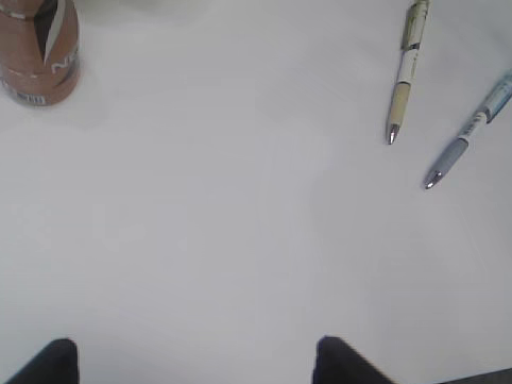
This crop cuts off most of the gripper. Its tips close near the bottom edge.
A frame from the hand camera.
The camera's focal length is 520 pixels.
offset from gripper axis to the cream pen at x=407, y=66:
Right 18 cm, up 5 cm
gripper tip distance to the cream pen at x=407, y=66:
42 cm
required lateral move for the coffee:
Left
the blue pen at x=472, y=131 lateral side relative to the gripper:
Right
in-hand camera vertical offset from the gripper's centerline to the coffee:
Up 6 cm
